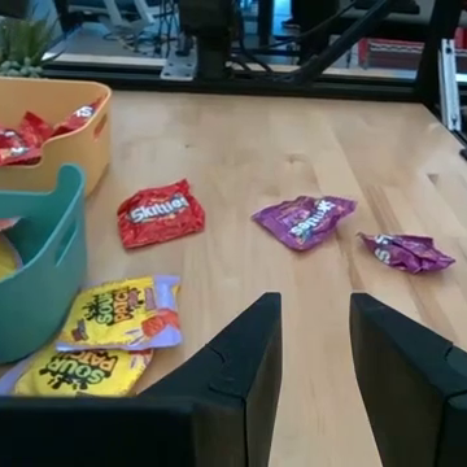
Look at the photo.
1. Would a gripper moving from the purple packet at pixel x=300, y=221 to the yellow candy packet at pixel x=95, y=371 need to go leftward in the frame?
yes
2. If something were placed exactly halfway between the yellow candy packet at pixel x=95, y=371 and the purple packet at pixel x=300, y=221, would it appear to the right of the yellow candy packet at pixel x=95, y=371?
yes
3. Would a depth camera at this viewpoint give the yellow candy packet at pixel x=95, y=371 a greater depth reading than the purple packet at pixel x=300, y=221?
no
4. Using a camera frame where z increases straight out from the lens, is the z value of the purple packet at pixel x=300, y=221 larger than that of the yellow candy packet at pixel x=95, y=371?
yes
